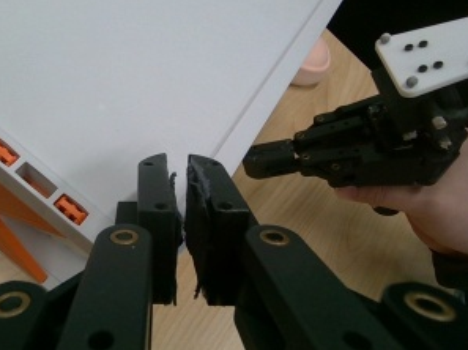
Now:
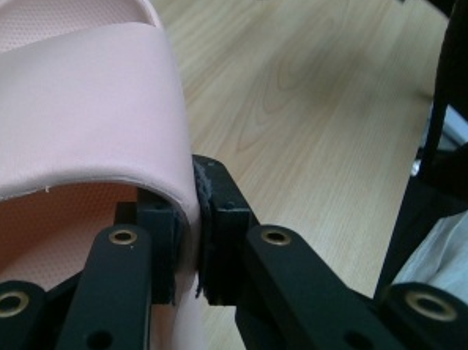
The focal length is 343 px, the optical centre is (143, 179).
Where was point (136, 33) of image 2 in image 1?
hidden
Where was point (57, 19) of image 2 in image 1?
hidden
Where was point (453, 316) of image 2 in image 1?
on the gripper
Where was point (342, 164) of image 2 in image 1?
hidden
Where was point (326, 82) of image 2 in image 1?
[382, 242]
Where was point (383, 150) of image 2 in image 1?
hidden
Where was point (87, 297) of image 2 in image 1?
on the gripper
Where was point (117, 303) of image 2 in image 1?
on the gripper
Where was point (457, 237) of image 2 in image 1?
out of view
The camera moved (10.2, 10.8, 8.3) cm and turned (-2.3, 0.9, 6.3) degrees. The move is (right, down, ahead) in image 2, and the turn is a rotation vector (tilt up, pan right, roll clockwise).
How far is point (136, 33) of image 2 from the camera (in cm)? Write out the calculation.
Same point in image 1: hidden, so can't triangulate
Depth by eye ~ 10.0 cm
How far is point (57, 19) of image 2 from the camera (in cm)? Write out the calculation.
Same point in image 1: hidden, so can't triangulate
Depth by eye ~ 14.3 cm
